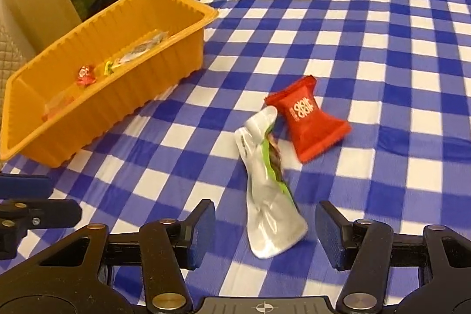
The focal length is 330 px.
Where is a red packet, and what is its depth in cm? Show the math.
Pixel: (314, 131)
Opposite edges: (289, 85), (328, 148)
Span in pixels = √((328 - 289)² + (148 - 85)²) = 74 px
True span ≈ 6.3 cm
Distance from the camera = focal length · true span / span in pixels = 330 · 6.3 / 74 = 28.1 cm
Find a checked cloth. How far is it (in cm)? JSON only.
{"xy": [469, 80], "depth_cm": 27.7}
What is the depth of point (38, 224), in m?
0.153
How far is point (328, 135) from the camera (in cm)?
25.6
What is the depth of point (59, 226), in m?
0.170
